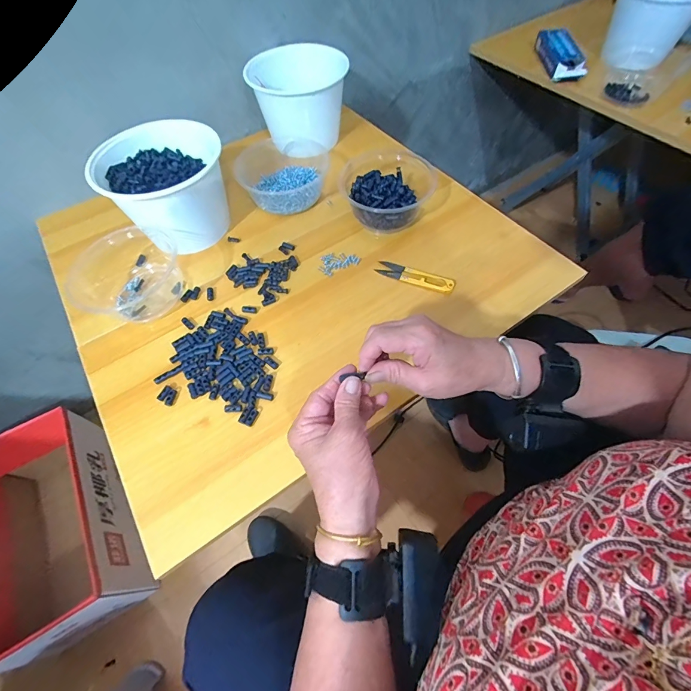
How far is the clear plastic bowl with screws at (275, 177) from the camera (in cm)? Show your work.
Edge pixels: (233, 168), (328, 168)
Actual size ≈ 15.3 cm
Apparent size = 328 - 233 = 95 px
Focal length ≈ 350 px
Distance from the camera = focal length · actual size / apparent size = 350 · 15.3 / 95 = 56.4 cm
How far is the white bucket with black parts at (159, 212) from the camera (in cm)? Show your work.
Edge pixels: (87, 183), (224, 184)
Actual size ≈ 19.2 cm
Apparent size = √((224 - 87)² + (184 - 183)²) = 137 px
Distance from the camera = focal length · actual size / apparent size = 350 · 19.2 / 137 = 49.1 cm
